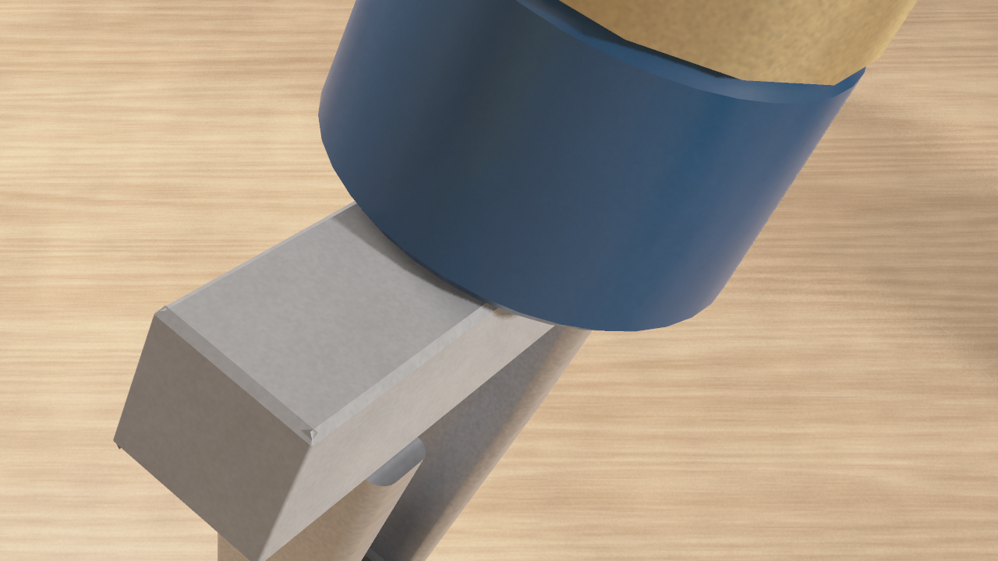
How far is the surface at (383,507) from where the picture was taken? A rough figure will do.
22 centimetres
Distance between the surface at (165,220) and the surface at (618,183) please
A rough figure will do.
39 centimetres
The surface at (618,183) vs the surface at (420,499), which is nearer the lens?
The surface at (618,183)
